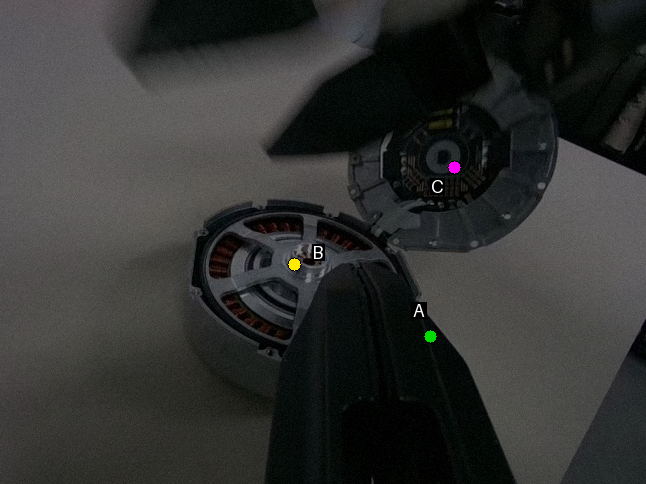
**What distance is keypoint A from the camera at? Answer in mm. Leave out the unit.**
68

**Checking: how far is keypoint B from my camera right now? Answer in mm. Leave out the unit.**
143

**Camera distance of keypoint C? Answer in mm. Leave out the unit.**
150

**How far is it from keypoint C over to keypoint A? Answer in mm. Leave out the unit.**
99

